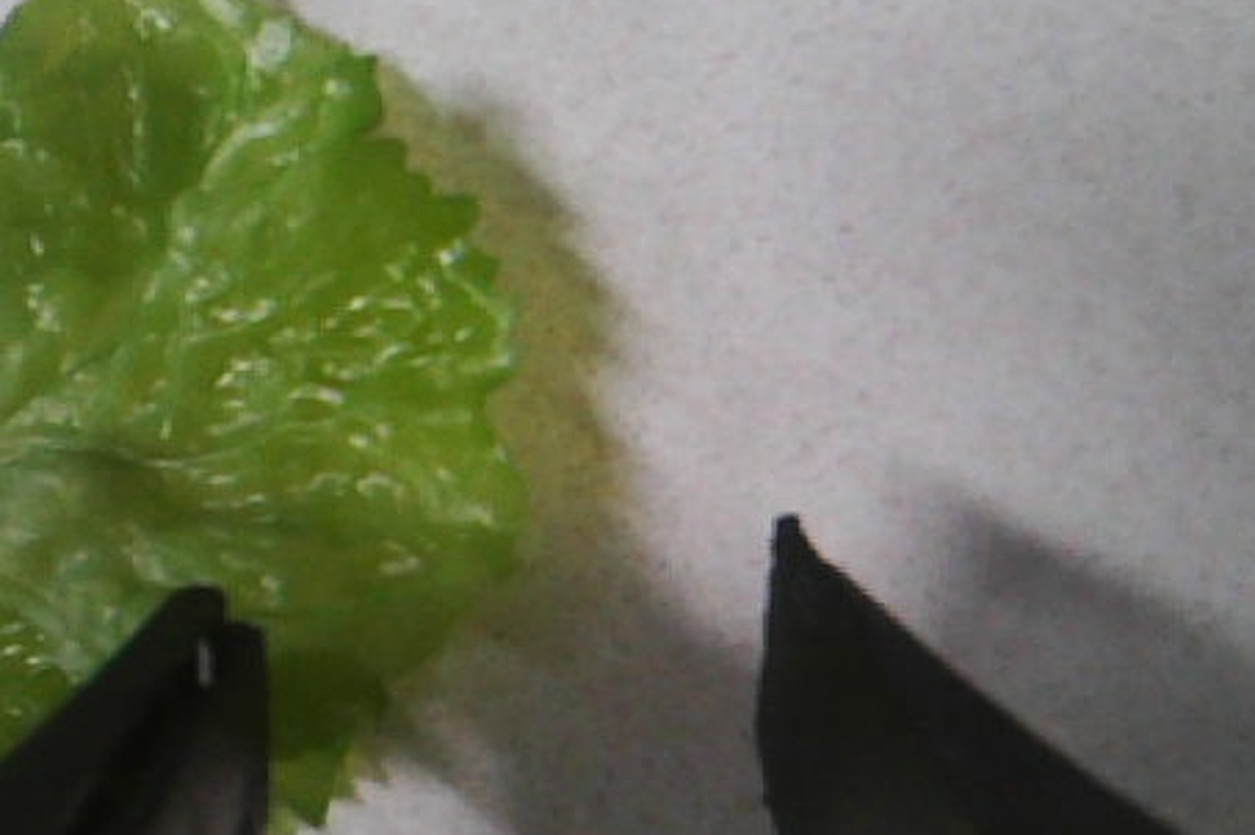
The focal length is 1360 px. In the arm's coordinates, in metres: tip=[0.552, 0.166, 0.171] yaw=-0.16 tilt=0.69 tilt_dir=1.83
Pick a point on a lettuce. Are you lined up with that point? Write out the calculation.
Lettuce: at (131, 393)
Spot straight below the gripper: (615, 677)
Offset right in the image ≈ -0.045 m
Offset up in the image ≈ 0.030 m
Image right, in the arm's axes = (cos(yaw), sin(yaw)) = (cos(-0.16), sin(-0.16)) = (0.987, -0.159)
Image up, in the arm's axes = (-sin(yaw), cos(yaw)) = (0.159, 0.987)
Move = offset right * image right + offset up * image up = -0.045 * (0.987, -0.159) + 0.030 * (0.159, 0.987) = (-0.040, 0.037) m
Goal = tip + move = (0.552, 0.166) + (-0.040, 0.037) = (0.512, 0.203) m
Length of the move = sqrt((-0.040)^2 + 0.037^2) = 0.054 m
Lined up (within 0.02 m)? 0.054 >= 0.02, so no
